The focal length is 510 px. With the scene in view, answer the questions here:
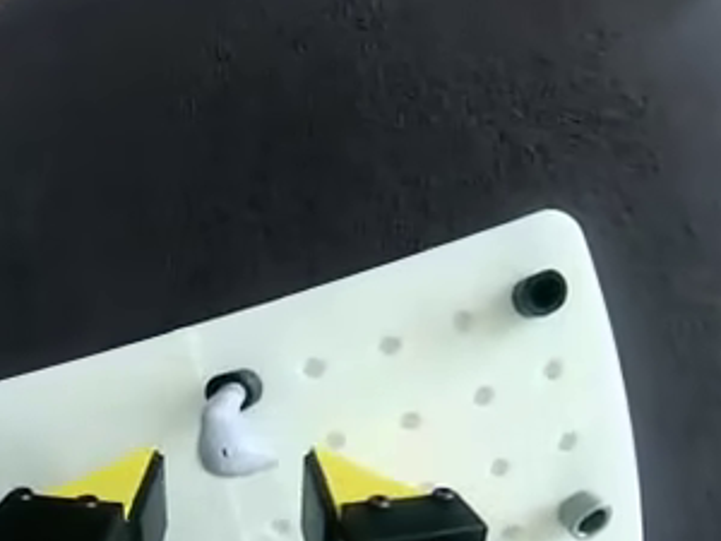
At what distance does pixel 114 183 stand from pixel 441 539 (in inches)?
5.36

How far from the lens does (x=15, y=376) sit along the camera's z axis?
0.455 feet

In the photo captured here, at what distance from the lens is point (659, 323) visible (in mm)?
133

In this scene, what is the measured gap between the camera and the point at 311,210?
5.55 inches

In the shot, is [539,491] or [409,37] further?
[409,37]

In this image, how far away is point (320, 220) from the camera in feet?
0.462

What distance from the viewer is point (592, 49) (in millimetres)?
144

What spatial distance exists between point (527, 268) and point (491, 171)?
2.9 cm

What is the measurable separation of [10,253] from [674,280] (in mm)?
216

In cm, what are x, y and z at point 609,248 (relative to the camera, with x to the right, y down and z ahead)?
(7.4, -0.6, 13.6)

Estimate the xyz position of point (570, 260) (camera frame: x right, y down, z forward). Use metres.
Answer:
(0.058, -0.003, 0.132)

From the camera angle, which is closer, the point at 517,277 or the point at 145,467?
the point at 145,467

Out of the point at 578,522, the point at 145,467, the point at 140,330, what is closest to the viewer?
the point at 145,467

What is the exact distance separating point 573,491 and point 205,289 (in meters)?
0.120

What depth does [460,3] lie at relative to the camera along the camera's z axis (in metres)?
0.148

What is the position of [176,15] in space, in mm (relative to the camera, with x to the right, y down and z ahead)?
(-60, -89, 152)

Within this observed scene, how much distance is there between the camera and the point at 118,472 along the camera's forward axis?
0.089m

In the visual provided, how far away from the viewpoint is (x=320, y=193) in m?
0.142

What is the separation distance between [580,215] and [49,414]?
0.170 meters

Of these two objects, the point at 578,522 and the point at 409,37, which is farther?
the point at 409,37

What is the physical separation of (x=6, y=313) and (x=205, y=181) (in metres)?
0.085

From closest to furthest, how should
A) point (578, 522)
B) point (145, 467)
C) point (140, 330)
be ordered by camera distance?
point (145, 467) → point (578, 522) → point (140, 330)

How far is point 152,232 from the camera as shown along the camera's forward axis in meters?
0.142
